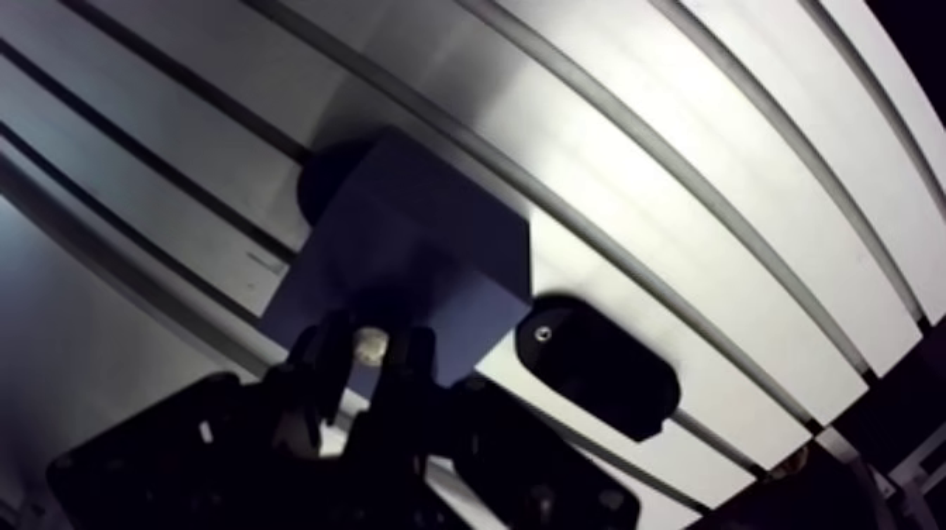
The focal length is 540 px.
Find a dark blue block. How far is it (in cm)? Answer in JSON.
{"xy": [411, 258], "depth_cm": 17.5}
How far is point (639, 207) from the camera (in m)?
0.233
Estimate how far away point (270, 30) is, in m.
0.205
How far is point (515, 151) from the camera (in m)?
0.225
